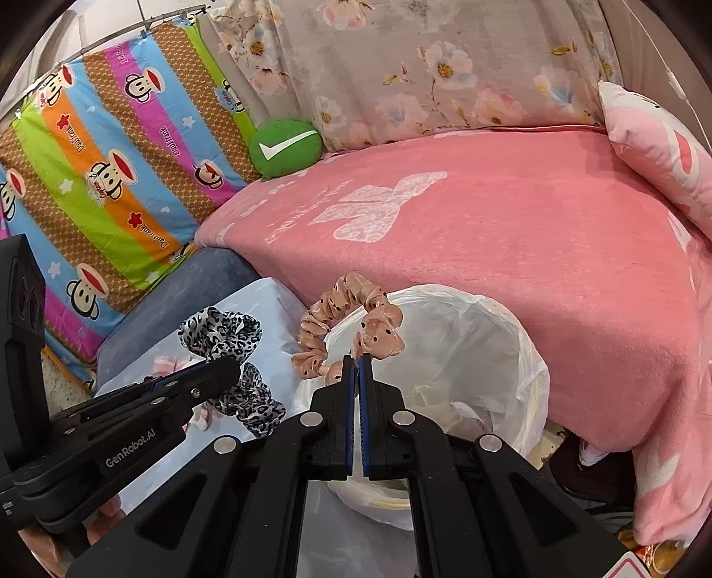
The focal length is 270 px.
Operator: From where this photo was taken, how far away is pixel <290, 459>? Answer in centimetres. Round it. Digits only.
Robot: 6
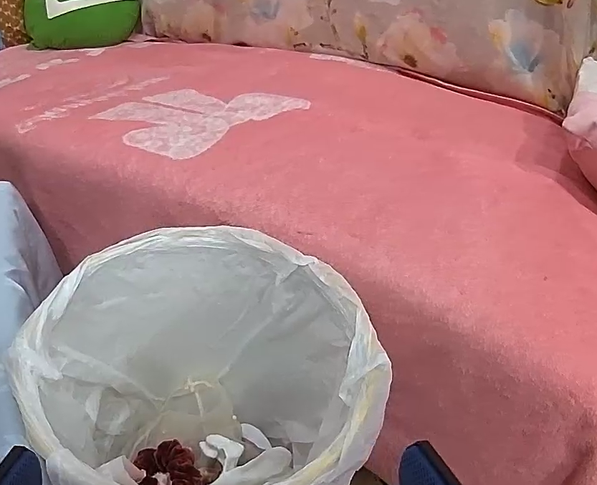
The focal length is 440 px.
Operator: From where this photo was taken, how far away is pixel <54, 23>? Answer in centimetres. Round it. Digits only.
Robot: 104
